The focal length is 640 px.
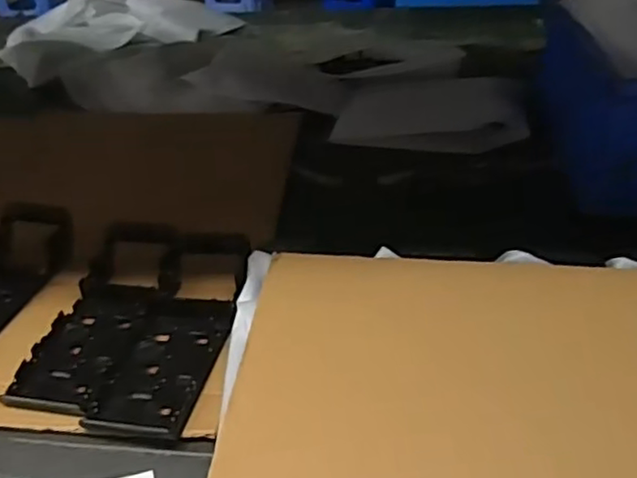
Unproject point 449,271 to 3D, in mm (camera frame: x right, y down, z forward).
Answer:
(107, 27, 534)

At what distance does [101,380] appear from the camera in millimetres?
502

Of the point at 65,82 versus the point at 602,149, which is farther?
the point at 65,82

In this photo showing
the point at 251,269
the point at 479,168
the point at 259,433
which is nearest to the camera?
the point at 259,433

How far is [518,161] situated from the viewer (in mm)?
755

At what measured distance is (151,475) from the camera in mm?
424

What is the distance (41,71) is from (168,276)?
64.9 cm

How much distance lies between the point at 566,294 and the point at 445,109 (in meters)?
0.43

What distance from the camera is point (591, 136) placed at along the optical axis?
2.199ft

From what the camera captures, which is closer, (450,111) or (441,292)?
(441,292)

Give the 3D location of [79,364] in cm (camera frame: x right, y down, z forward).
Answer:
(-20.0, 10.5, 52.5)

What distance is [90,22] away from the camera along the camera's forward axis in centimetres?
116.0

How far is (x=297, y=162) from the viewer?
2.634ft

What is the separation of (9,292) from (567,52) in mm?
671

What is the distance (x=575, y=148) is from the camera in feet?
2.30

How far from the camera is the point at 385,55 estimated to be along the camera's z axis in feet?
3.50

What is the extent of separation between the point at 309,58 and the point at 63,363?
2.193 feet

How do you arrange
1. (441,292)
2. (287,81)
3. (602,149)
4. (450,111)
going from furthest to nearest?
1. (287,81)
2. (450,111)
3. (602,149)
4. (441,292)

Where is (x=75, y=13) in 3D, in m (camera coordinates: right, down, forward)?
(-0.436, -0.404, 1.162)

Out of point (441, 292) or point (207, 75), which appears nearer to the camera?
point (441, 292)

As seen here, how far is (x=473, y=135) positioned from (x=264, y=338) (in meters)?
0.49

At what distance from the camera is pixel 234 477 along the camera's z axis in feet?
1.27
